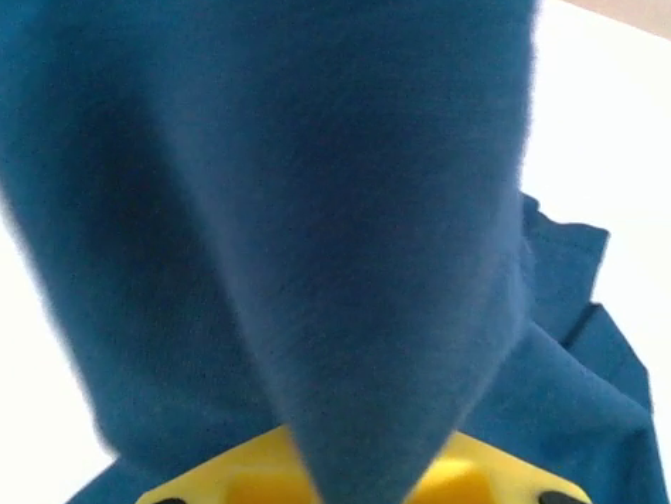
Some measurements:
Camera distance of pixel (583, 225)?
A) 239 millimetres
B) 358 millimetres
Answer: B
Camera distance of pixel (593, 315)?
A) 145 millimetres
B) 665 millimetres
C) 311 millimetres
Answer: C
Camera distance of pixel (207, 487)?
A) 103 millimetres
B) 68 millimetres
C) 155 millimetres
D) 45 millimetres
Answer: B
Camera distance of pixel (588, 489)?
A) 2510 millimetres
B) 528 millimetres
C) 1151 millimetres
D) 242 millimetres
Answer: D
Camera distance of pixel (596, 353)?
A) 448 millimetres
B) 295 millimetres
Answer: B
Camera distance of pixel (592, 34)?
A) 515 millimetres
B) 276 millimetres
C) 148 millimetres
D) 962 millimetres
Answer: A
